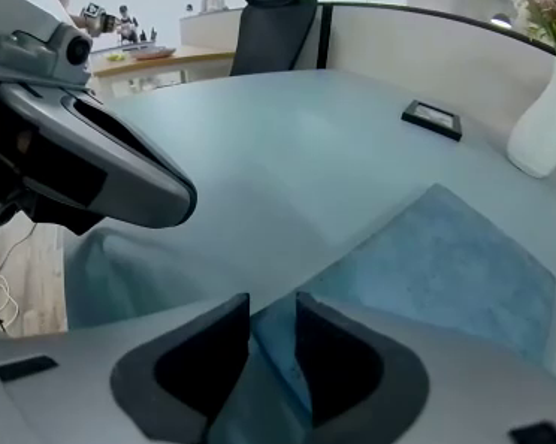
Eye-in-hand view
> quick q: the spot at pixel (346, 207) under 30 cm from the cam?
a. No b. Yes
b. Yes
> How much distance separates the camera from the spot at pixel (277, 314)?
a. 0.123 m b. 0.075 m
a. 0.123 m
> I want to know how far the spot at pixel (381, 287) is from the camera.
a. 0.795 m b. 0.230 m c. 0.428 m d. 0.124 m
d. 0.124 m
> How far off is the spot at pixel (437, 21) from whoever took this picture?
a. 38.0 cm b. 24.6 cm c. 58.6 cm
a. 38.0 cm
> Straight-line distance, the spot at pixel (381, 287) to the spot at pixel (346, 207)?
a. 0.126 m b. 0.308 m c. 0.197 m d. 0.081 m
d. 0.081 m
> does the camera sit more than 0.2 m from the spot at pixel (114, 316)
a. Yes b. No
b. No
